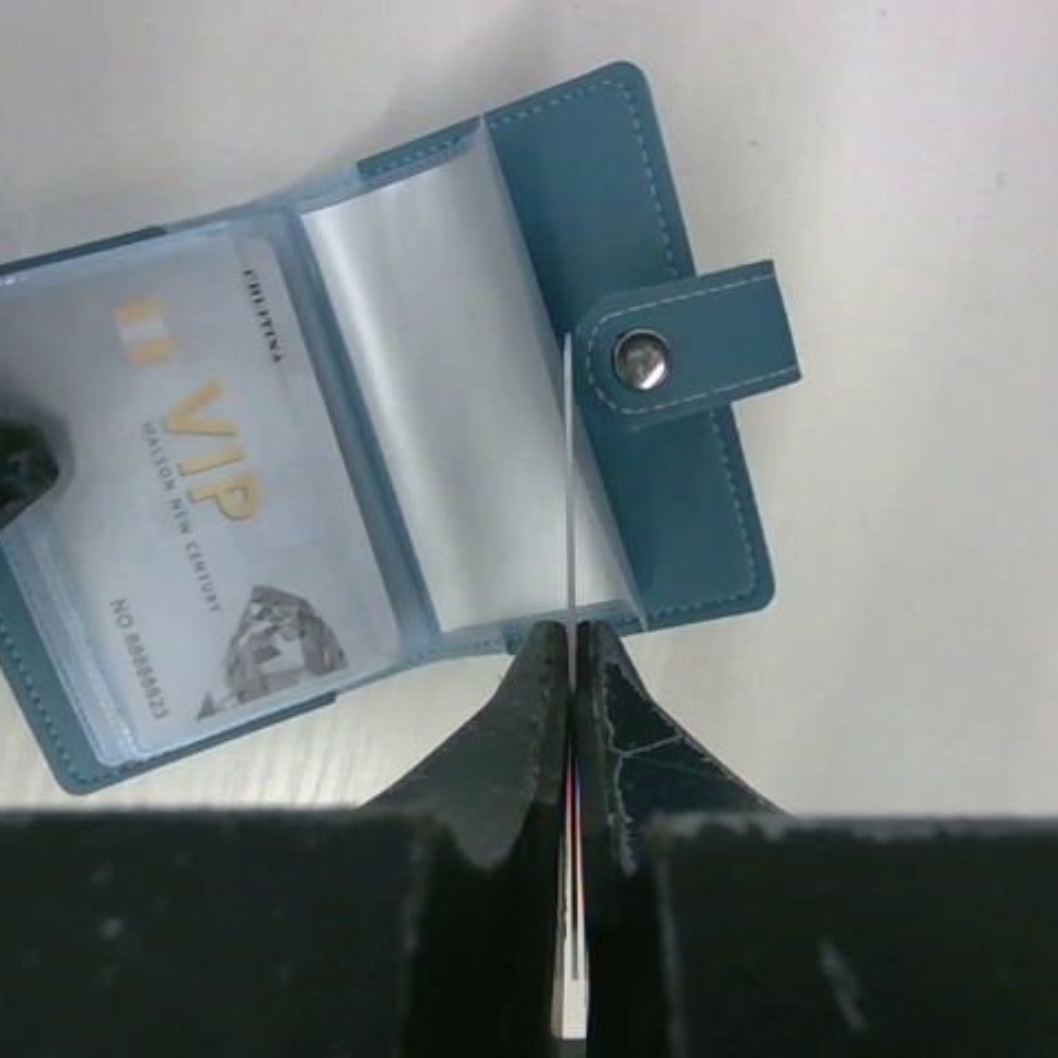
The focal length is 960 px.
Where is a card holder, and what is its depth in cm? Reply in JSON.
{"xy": [382, 292], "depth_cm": 18.2}
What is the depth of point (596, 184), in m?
0.176
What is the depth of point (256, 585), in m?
0.191
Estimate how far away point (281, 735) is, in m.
0.214
